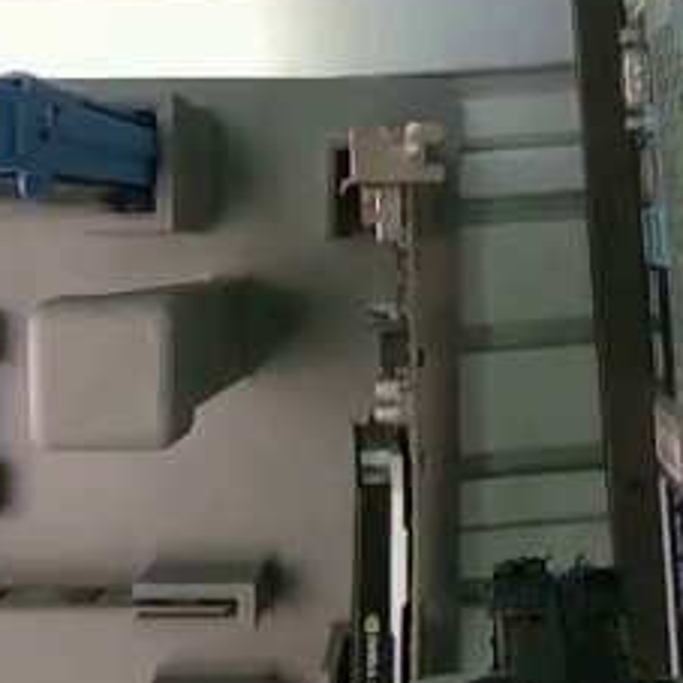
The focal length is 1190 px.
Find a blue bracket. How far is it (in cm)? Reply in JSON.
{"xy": [22, 127], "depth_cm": 22.2}
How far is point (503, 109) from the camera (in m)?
0.369
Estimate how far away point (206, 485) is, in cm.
36.6
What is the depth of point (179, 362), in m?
0.229
